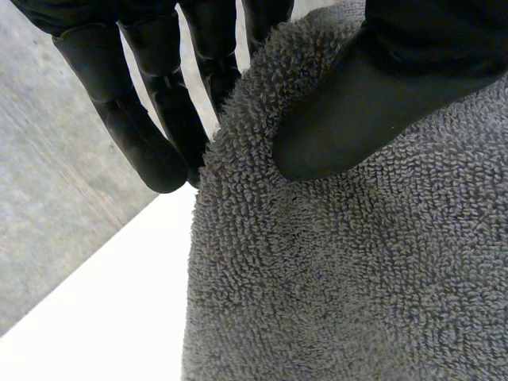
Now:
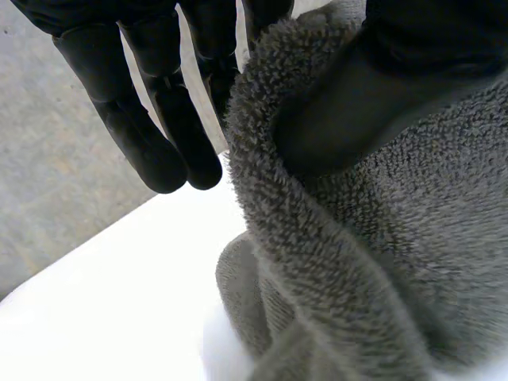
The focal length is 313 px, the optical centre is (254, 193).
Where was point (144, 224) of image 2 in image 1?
[22, 347]
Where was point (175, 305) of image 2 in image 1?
out of view
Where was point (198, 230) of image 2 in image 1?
[84, 346]
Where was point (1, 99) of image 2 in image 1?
out of view
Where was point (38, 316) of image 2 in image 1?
out of view
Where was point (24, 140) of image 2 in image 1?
out of view
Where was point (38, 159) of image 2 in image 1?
out of view
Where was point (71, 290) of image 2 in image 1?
out of view
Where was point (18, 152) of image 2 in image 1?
out of view
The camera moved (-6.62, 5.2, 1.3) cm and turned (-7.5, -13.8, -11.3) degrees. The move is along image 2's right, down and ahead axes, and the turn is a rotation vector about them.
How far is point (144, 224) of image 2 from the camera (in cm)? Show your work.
Match in image 1: (22, 347)
Lens distortion: small
Corrected for the turn = (22, 347) rotated by (7.5, 13.8, 11.3) degrees = (112, 250)
Shift in x = 112 - 144 = -32 px
Pixels from centre = 112 - 254 = -142 px
Depth = (focal length · move right - pixels from centre · move ahead) / shift = (313 · (-6.62) - (-142) · 1.3) / (-32) = (-2072.06 - (-184.6)) / (-32) = -1887.46 / (-32) = 59.0 cm
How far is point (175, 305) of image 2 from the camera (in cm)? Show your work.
Match in image 1: out of view, so can't triangulate
Depth by eye ≈ 34.5 cm
